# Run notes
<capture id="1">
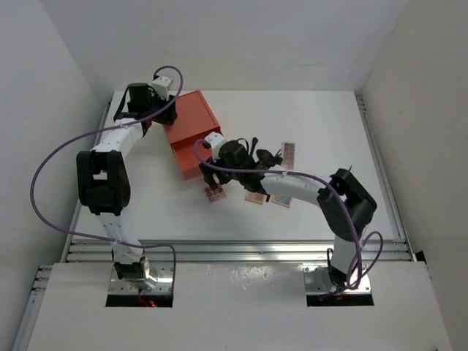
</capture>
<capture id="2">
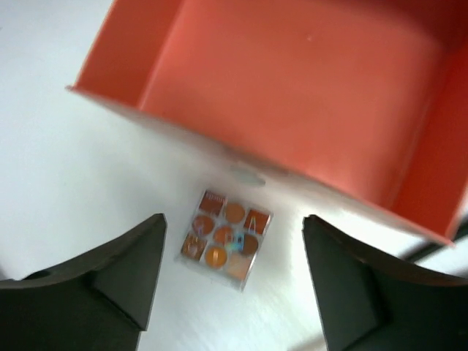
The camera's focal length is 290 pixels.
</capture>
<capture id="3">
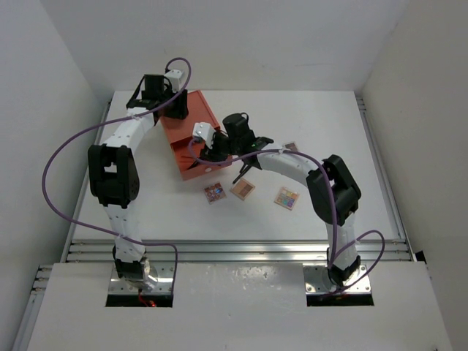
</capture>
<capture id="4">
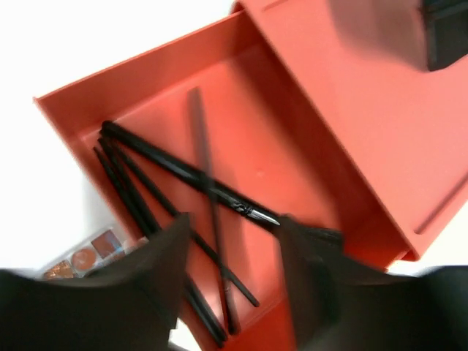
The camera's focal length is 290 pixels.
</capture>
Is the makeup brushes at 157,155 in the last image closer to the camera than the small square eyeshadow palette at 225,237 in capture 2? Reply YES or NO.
YES
